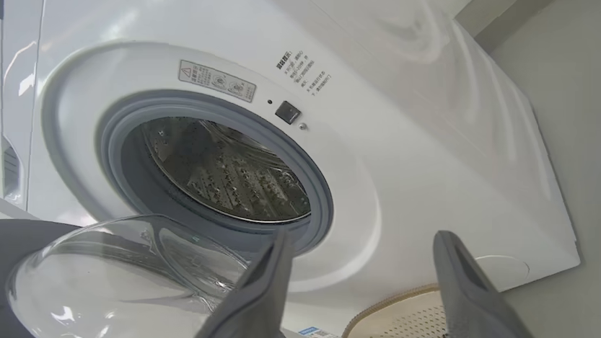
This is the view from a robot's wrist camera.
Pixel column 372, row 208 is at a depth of 46.0 cm.
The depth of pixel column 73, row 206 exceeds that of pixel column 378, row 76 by 27.6 cm.
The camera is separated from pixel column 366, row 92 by 33.9 cm.
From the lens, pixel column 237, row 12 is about 32.4 cm away.
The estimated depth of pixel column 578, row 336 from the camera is 39.5 cm.
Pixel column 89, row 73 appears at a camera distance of 43.3 cm.
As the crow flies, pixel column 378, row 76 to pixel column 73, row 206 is 54.1 cm.
